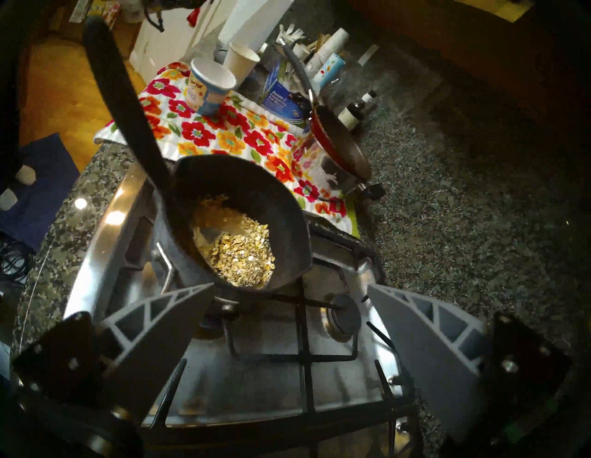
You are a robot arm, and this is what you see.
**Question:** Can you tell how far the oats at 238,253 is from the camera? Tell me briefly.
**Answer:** 10.3 inches.

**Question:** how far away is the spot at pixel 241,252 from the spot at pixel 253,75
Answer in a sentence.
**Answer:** My estimate is 28.8 inches.

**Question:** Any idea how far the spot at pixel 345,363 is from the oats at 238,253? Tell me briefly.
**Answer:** Roughly 9.1 inches.

